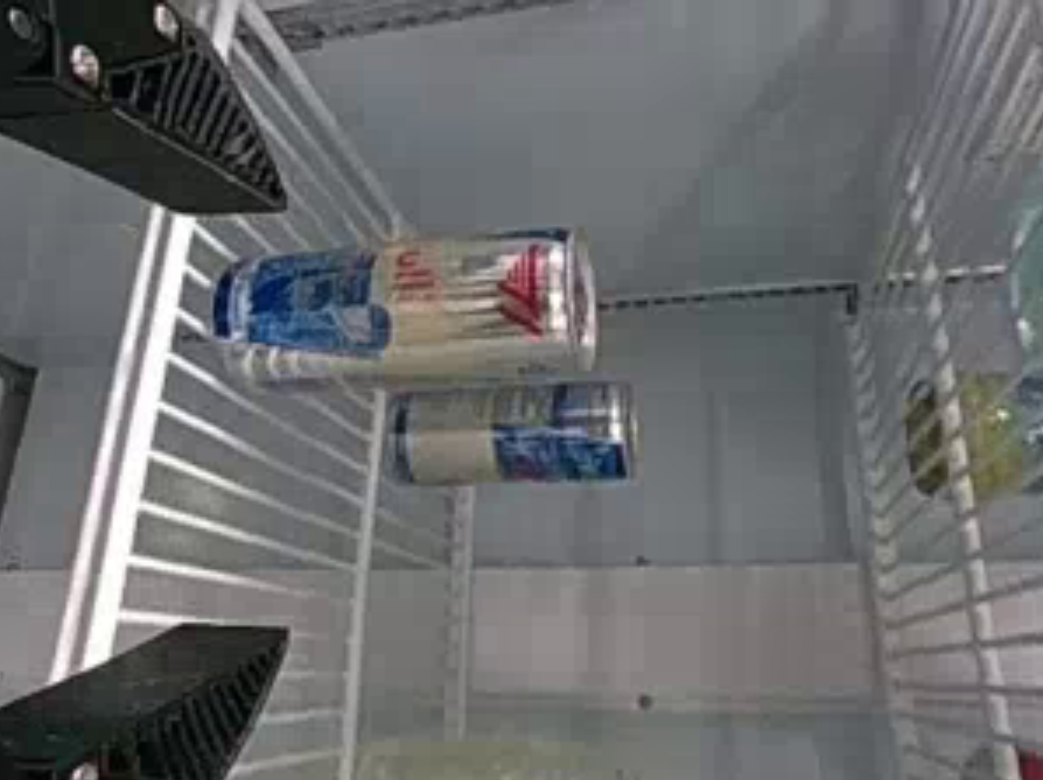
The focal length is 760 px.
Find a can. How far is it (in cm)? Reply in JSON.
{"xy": [523, 431], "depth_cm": 39.1}
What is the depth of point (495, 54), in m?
0.337
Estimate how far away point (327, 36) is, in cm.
32.7
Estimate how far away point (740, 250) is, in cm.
49.3
